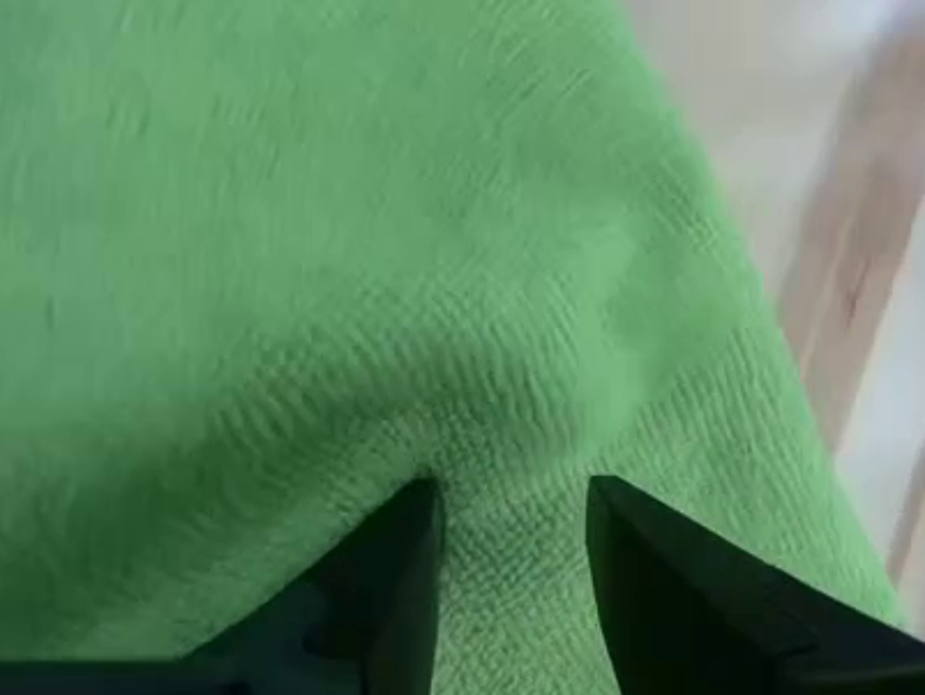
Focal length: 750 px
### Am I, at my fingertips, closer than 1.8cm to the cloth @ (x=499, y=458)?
yes

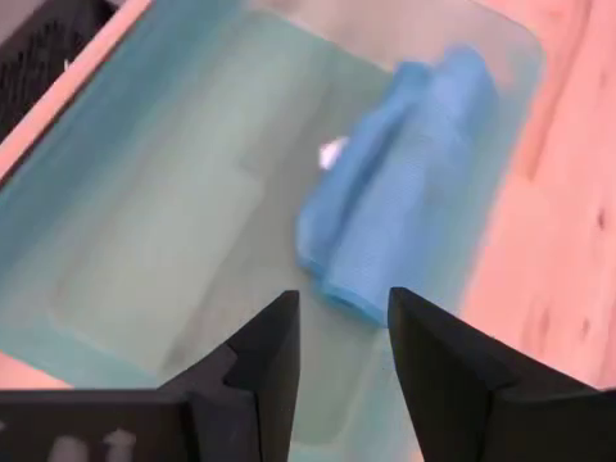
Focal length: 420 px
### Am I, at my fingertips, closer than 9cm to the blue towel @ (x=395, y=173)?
no

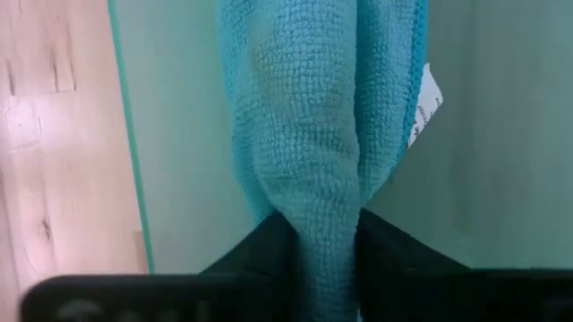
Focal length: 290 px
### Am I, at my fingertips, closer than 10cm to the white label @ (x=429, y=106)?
yes

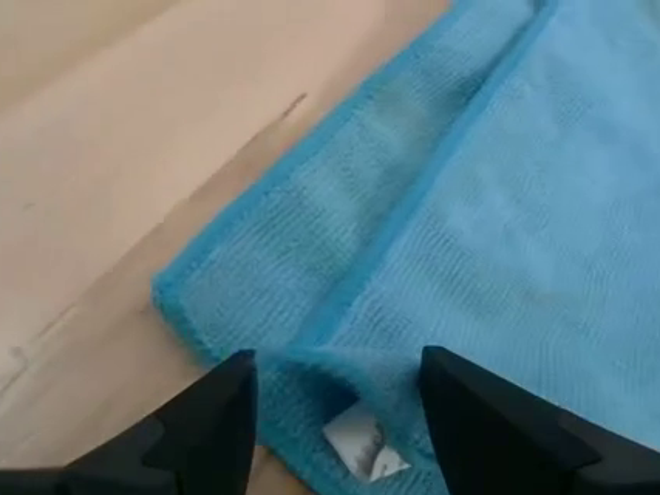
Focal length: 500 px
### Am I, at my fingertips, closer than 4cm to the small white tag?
yes

